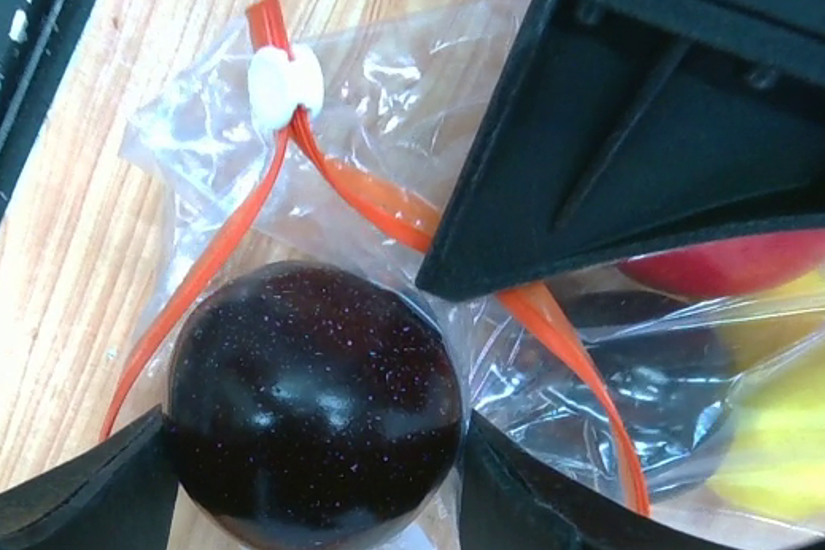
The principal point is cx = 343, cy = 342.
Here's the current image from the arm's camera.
Taking the point where the gripper's fingers meet when closed as the origin, give the x, y, z location of the orange zip strip in cm along the camera axes, x right, y down, z forward. [2.0, -5.1, 0.1]
